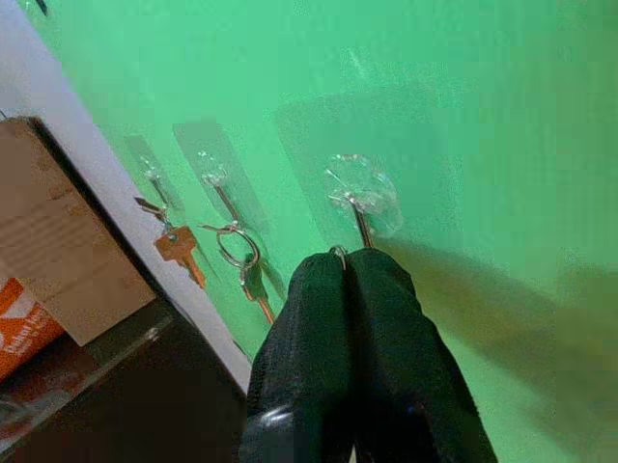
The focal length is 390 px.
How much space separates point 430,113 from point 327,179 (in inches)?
1.60

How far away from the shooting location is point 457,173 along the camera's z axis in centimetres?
7.6

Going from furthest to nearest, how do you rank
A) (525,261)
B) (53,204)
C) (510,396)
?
(53,204), (510,396), (525,261)

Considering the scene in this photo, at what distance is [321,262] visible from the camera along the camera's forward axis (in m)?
0.095

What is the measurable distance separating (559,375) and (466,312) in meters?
0.023

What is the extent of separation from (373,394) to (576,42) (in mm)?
58

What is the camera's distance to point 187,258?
27.4cm

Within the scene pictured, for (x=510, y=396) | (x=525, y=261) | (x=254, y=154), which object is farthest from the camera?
(x=254, y=154)

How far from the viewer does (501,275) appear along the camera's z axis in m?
0.083

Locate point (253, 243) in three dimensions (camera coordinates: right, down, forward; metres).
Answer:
(-0.024, 0.007, 0.174)

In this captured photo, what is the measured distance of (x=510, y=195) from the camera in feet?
0.232

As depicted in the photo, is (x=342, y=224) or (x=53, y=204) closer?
(x=342, y=224)

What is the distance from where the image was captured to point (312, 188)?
11.7cm

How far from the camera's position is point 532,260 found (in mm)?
75

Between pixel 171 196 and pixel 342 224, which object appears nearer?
pixel 342 224

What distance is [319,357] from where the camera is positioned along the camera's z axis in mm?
62

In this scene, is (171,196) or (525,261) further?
(171,196)

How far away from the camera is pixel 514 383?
3.93 inches

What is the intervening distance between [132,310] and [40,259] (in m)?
0.179

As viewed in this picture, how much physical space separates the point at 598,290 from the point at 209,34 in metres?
0.111

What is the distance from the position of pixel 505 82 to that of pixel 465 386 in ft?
0.160

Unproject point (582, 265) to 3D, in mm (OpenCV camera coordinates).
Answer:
(49, 7, 68)

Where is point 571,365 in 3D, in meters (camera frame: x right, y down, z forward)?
(0.056, 0.029, 0.083)
